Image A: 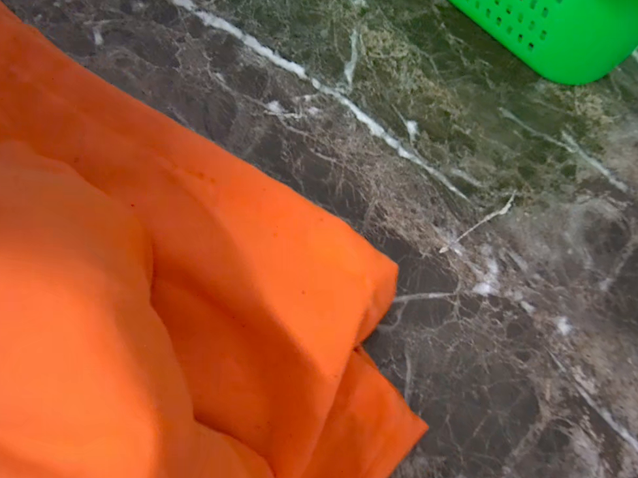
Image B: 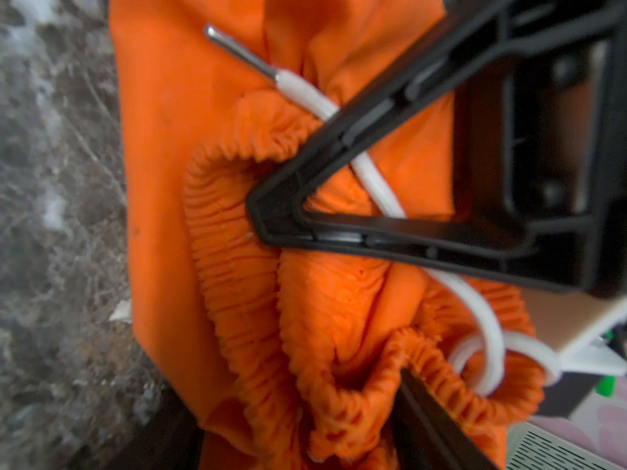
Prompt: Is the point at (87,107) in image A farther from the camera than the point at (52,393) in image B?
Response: Yes.

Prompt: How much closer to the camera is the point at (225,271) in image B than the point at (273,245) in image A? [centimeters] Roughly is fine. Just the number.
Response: 13

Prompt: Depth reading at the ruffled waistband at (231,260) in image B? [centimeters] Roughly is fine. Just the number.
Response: 7

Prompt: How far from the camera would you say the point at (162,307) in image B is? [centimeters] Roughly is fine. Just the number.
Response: 7

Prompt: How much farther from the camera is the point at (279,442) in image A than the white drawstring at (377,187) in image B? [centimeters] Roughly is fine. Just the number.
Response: 11

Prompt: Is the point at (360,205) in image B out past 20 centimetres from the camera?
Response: No.

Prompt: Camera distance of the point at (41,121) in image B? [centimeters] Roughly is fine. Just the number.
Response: 6

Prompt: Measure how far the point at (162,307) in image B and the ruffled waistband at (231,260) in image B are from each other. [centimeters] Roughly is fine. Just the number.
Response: 2

